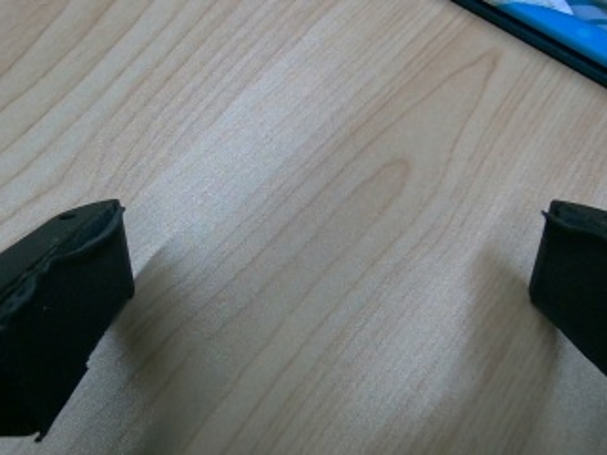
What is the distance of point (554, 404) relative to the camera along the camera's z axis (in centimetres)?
8.8

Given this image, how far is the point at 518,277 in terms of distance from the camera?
0.098 m

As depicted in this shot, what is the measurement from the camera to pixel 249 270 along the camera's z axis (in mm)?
98

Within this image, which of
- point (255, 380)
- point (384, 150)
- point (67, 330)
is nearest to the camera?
point (67, 330)

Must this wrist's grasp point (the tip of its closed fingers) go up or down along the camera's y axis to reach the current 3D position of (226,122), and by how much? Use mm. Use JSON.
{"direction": "up", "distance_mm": 31}

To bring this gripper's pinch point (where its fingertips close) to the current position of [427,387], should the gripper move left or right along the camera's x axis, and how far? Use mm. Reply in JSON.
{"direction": "right", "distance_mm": 17}

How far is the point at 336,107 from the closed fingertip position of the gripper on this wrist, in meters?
0.036

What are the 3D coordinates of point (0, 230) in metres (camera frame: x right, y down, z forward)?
(-0.075, 0.001, 0.101)

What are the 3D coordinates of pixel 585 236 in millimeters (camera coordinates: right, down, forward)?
(49, 2, 72)

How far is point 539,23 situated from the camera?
0.404ft

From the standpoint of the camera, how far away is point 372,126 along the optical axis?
4.48 inches

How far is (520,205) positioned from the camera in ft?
0.346

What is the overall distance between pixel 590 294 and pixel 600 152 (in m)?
0.060

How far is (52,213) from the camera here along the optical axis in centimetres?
10.3

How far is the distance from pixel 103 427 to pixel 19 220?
55mm

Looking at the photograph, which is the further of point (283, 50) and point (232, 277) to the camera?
point (283, 50)

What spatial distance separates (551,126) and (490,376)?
7.2 cm

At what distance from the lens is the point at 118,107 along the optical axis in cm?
11.5

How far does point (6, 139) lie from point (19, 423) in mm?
84

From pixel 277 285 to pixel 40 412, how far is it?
0.169 ft

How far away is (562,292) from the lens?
0.078 metres

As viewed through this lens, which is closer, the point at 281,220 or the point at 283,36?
the point at 281,220

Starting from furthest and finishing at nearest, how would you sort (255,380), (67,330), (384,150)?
1. (384,150)
2. (255,380)
3. (67,330)

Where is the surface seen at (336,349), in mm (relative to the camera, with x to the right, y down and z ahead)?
(7, 27, 91)

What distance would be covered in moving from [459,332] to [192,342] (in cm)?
6.0

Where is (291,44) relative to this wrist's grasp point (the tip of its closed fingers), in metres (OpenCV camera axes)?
(-0.013, -0.057, 0.013)

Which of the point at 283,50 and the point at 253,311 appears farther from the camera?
the point at 283,50
